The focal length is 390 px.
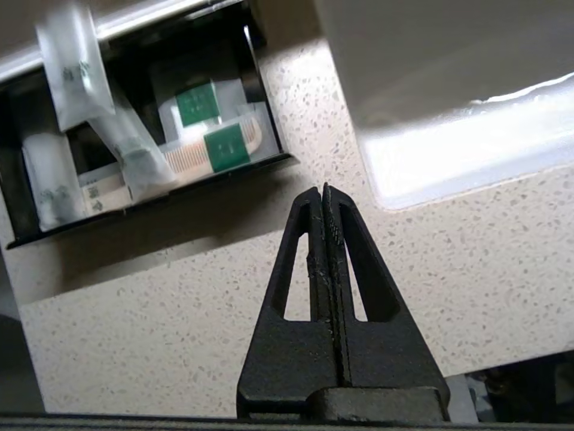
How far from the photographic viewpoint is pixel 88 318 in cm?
32.5

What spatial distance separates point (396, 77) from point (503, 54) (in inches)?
4.47

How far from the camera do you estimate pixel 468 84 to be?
1.355 ft

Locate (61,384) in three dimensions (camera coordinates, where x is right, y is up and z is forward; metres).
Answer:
(-0.193, -0.144, 0.330)

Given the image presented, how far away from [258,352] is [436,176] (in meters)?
0.38

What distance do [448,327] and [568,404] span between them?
0.28m

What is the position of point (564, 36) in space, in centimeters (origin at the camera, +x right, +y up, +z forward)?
(28.9, 18.5, 40.1)

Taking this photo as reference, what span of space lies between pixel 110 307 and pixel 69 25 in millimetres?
210

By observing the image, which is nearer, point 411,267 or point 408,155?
point 411,267

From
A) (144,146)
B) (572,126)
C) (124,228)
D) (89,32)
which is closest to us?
(89,32)

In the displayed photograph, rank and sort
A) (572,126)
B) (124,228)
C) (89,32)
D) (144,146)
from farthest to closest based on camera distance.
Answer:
(572,126), (124,228), (144,146), (89,32)

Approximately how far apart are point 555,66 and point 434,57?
0.12 m

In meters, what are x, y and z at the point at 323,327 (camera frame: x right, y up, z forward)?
(0.008, -0.024, 0.082)

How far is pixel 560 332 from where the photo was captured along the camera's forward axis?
274 mm

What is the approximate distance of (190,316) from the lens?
12.29 inches

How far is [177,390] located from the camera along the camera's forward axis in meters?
0.32

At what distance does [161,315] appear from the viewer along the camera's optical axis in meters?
0.32

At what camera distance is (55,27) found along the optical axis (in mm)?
238

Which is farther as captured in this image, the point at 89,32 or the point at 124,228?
the point at 124,228

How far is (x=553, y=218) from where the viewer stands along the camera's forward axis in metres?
0.27

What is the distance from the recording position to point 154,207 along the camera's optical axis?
31.4 cm

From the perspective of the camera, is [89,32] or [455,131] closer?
[89,32]

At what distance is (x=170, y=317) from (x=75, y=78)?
0.611ft
